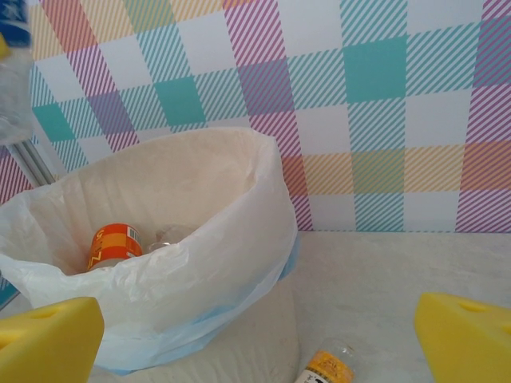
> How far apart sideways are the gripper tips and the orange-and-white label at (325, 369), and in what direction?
81 millimetres right or so.
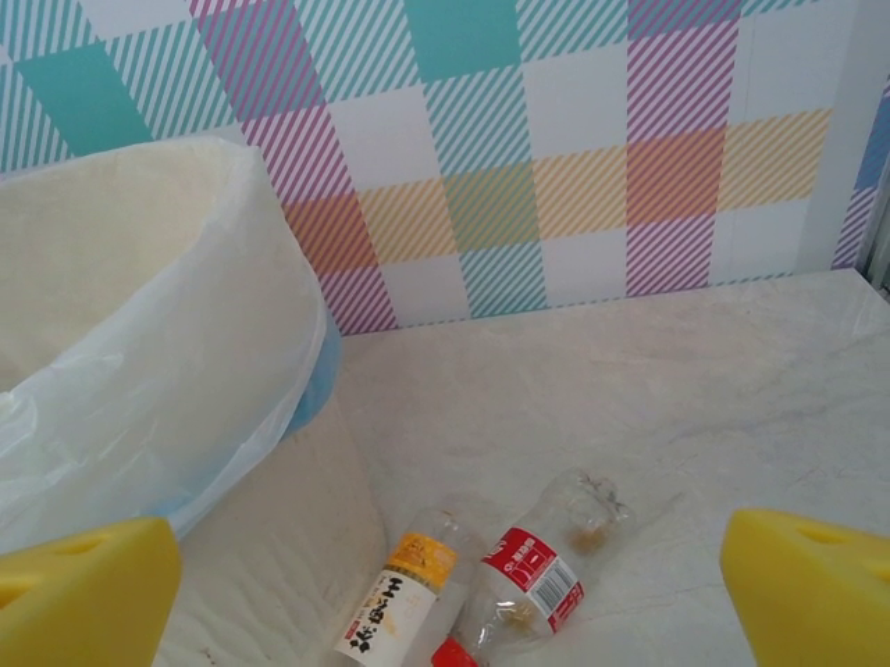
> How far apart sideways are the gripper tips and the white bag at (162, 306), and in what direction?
94 millimetres left or so.
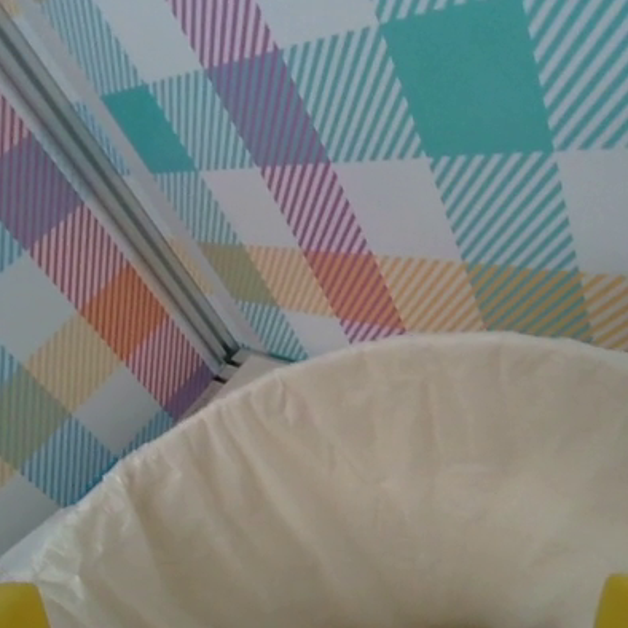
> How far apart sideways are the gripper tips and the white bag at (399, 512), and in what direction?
39 millimetres right or so.
